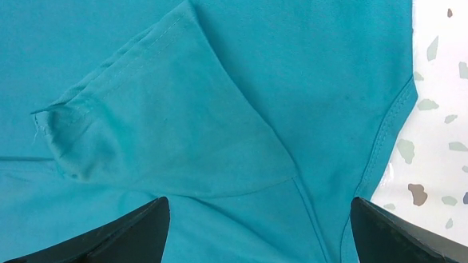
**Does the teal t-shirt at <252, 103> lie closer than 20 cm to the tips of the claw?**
Yes

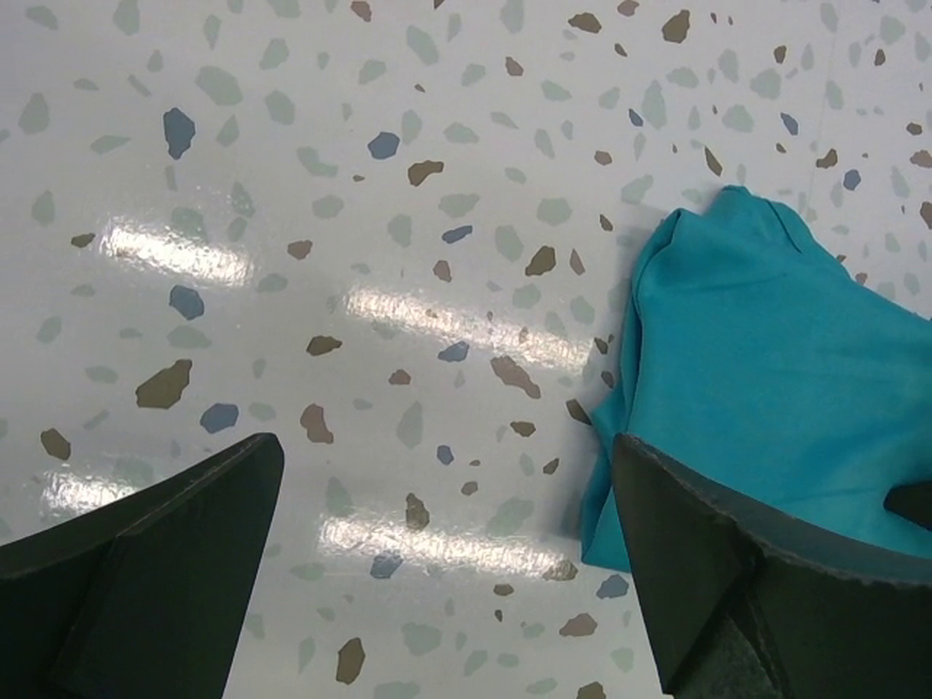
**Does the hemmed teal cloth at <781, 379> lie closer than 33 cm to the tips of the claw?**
Yes

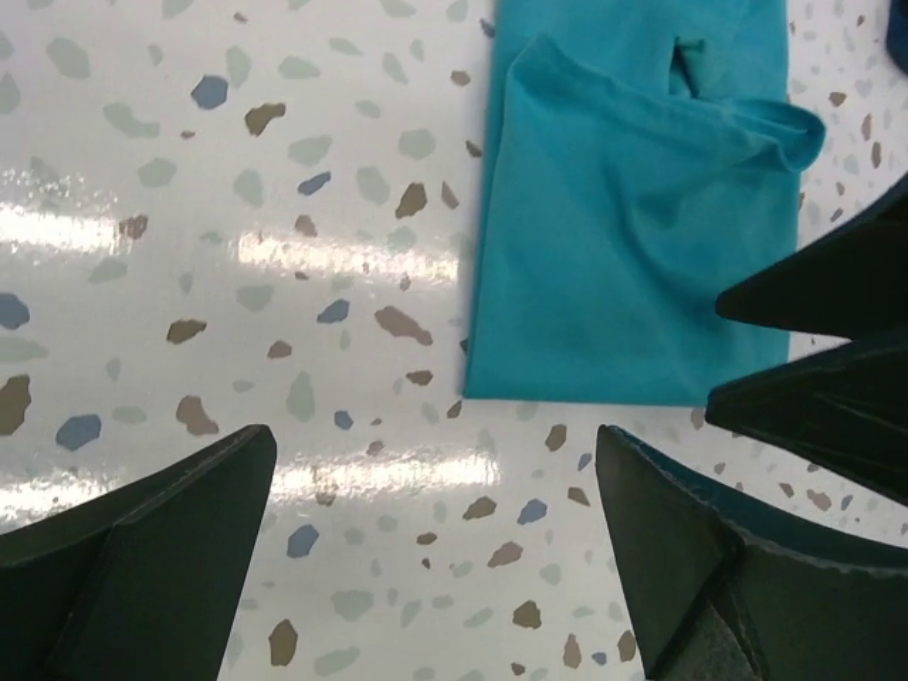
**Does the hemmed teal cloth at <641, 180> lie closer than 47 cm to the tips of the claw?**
Yes

